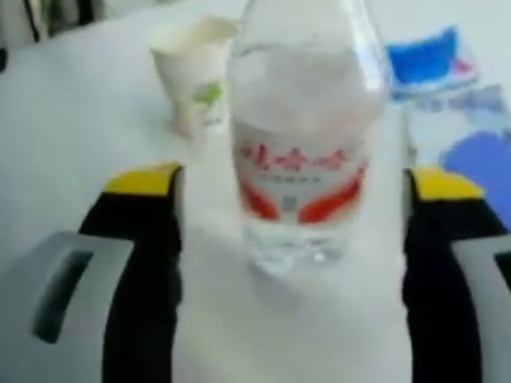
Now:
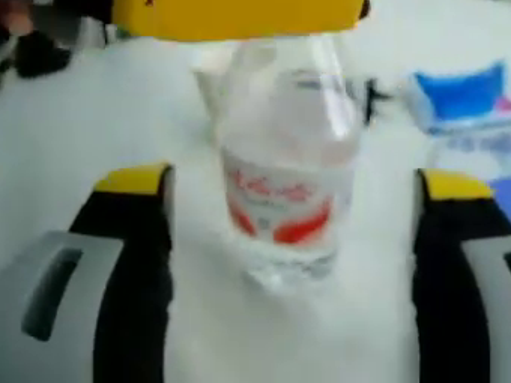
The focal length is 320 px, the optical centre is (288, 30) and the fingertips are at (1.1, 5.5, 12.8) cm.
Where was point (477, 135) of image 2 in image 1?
[442, 97]
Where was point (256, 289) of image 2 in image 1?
[265, 278]
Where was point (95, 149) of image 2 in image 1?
[51, 154]
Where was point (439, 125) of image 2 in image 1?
[403, 89]
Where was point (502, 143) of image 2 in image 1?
[468, 101]
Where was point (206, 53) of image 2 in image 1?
[160, 30]
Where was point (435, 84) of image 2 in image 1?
[393, 51]
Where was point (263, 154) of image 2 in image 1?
[291, 122]
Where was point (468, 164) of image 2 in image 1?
[439, 124]
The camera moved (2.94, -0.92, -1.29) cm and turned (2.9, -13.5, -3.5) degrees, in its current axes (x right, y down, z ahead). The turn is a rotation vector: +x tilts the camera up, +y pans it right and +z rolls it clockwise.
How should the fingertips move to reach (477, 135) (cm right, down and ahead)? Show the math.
Same point in image 1: (442, 97)
Lens distortion: too large to triangulate
Depth ~ 23.3 cm
Right of the camera ~ 16.5 cm
Down from the camera ~ 9.2 cm
From the fingertips = (right, down, depth) - fingertips = (16.5, 9.2, 23.3) - (1.1, 5.5, 12.8) = (15.4, 3.7, 10.5) cm
Would closing now pinch that exact spot? no
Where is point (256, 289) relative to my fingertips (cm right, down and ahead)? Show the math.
Same point in image 1: (265, 278)
Lens distortion: large, but it mostly cancels out here
Corrected for the turn = (265, 278) rotated by (-2.9, 13.5, 3.5) degrees = (325, 307)
Parallax in x = 325 - 256 = 69 px
Pixels from centre = 325 - 288 = 37 px
Depth = (focal length * move right - pixels from centre * move ahead) / parallax = (320 * 2.94 - 37 * (-1.29)) / 69 = (940.8 - (-47.73)) / 69 = 988.53 / 69 = 14.3 cm
Right of the camera ~ -1.9 cm
Down from the camera ~ 15.4 cm
From the fingertips = (right, down, depth) - fingertips = (-1.9, 15.4, 14.3) - (1.1, 5.5, 12.8) = (-3.0, 9.9, 1.5) cm
Would closing now pinch that exact spot? no
